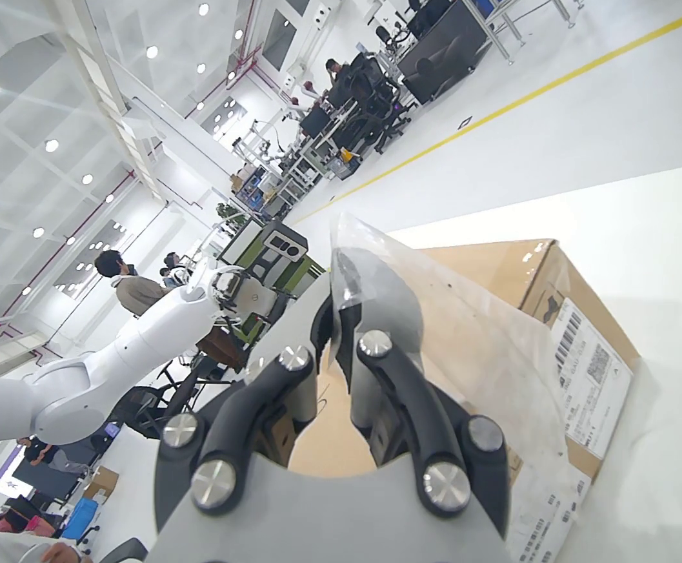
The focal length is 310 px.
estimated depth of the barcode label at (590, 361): 0.209 meters
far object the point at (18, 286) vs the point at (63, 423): The point at (18, 286)
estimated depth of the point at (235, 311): 0.422 meters
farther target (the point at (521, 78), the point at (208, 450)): The point at (521, 78)
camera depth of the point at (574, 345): 0.201 meters
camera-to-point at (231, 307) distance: 0.413 meters
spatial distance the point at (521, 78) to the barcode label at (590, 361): 2.829 meters
